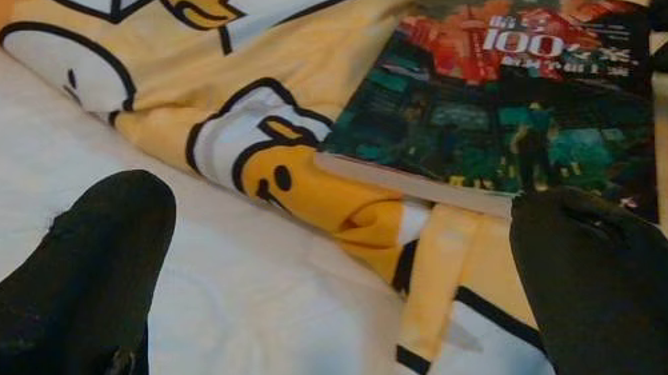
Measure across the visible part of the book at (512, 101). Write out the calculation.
Real size ≈ 13.9 cm
Edge pixels: (353, 95), (652, 108)
Size in pixels = sqrt((652 - 353)^2 + (108 - 95)^2) = 299 px
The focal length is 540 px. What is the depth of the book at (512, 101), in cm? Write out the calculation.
Depth = focal length * real size / size in pixels = 540 * 13.9 / 299 = 25.1 cm
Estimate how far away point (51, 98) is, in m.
0.330
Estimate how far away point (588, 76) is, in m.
0.272
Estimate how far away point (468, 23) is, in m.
0.324
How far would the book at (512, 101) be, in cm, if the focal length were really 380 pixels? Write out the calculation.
Depth = focal length * real size / size in pixels = 380 * 13.9 / 299 = 17.7 cm
